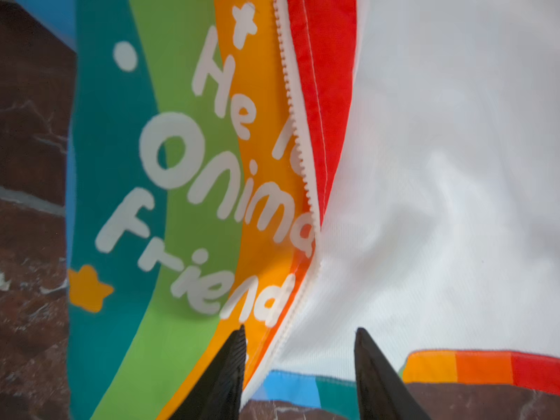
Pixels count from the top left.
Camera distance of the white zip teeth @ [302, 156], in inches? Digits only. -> 4
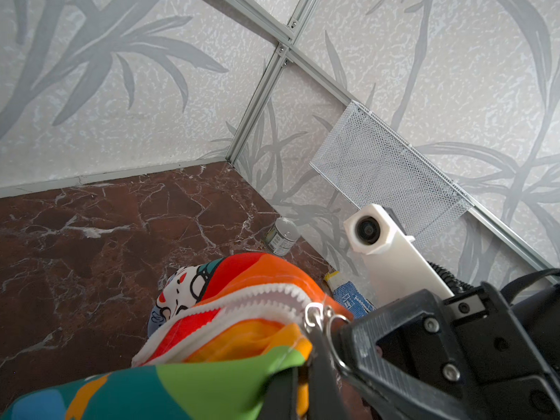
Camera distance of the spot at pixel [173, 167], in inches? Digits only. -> 25
